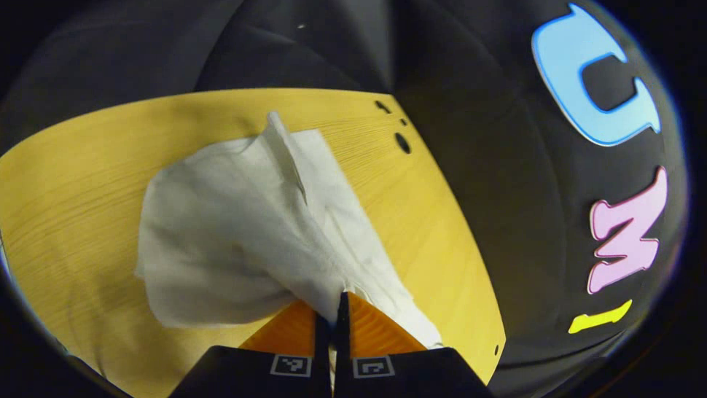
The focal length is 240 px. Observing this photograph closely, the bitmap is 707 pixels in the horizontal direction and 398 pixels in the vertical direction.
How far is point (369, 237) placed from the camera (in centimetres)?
28.3

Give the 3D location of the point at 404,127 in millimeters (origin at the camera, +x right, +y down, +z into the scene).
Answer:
(126, -198, 538)

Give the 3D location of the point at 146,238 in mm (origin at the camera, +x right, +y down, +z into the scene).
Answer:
(-146, 34, 115)

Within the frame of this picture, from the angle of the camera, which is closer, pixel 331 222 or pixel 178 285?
pixel 178 285

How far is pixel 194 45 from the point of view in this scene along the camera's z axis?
285mm

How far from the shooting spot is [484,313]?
48.8cm

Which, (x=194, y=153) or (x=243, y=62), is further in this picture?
(x=243, y=62)

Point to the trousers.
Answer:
(249, 232)

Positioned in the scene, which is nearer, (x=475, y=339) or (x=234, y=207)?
(x=234, y=207)

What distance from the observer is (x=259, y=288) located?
137 mm

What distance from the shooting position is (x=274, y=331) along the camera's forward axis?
8.1 centimetres

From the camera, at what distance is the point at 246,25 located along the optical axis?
0.33 meters

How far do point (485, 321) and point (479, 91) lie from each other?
25.30 inches

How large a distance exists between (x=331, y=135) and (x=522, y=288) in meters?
0.70

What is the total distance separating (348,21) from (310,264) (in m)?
0.57

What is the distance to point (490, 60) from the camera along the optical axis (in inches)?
12.68

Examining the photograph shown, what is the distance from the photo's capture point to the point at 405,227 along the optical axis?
358 millimetres

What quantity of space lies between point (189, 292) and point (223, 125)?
0.585ft
